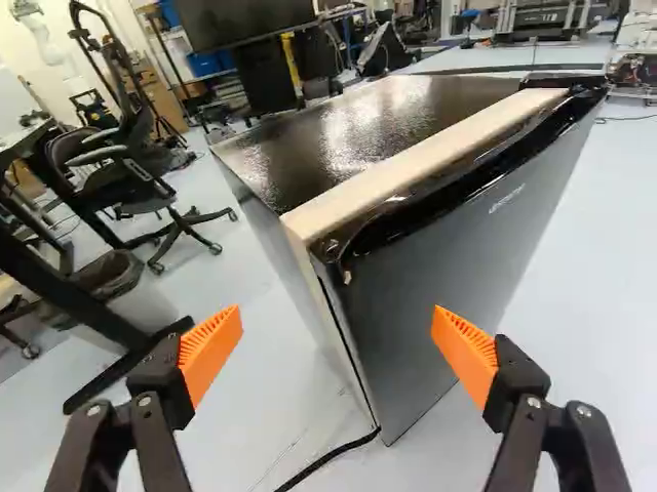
**How far is pixel (x=395, y=456) from where the picture was taken?**
roughly 0.676 m

**How far is pixel (x=112, y=366) from where the picture was taken?**
roughly 0.985 m

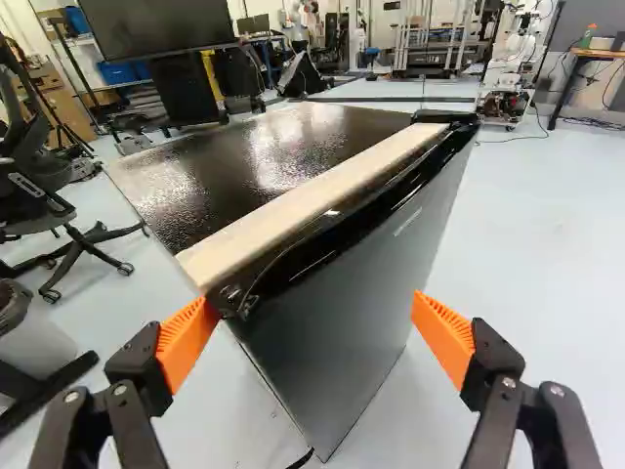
**How far is pixel (x=575, y=37) from where the picture was taken?**
roughly 2.152 m

**How far is pixel (x=466, y=255) from where the picture was taken?**
roughly 1.224 m

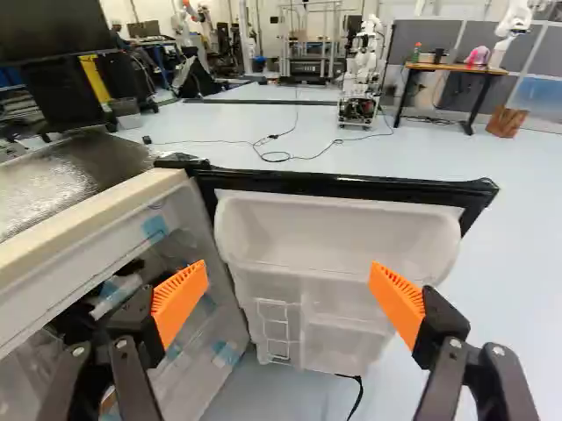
**How far is the bin at (x=334, y=232) from where the picture was taken?**
roughly 0.366 m

**How far is pixel (x=524, y=151) from where the picture was taken?**
roughly 2.244 m

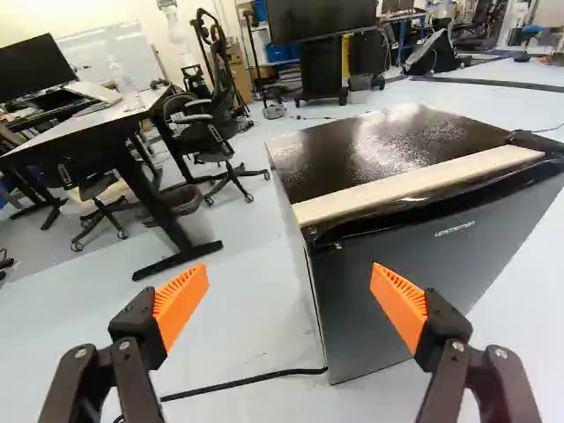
**How far is the fridge at (x=375, y=154) from where the picture was taken?**
roughly 0.415 m

**How far is pixel (x=424, y=169) from where the picture was taken?**
roughly 0.348 m

